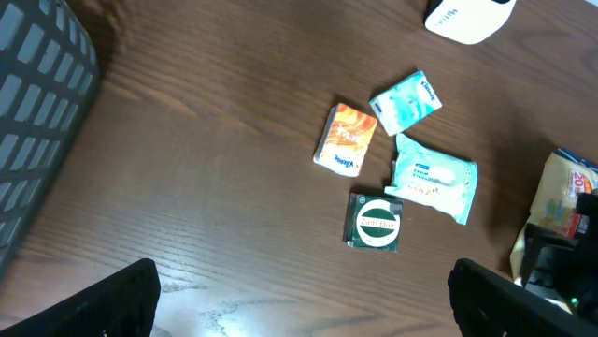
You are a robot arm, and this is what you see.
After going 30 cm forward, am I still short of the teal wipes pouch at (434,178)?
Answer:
nope
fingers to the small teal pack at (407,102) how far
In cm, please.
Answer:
roughly 32.3 cm
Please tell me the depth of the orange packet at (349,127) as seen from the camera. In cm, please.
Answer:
roughly 35.2 cm
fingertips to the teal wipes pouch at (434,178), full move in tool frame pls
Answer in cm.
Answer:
16.3 cm right, 10.0 cm down, 25.7 cm forward
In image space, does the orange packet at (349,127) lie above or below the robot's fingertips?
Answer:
above
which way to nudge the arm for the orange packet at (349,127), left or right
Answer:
right
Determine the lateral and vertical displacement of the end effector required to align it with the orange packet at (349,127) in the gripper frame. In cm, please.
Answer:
5.6 cm right, 4.0 cm down
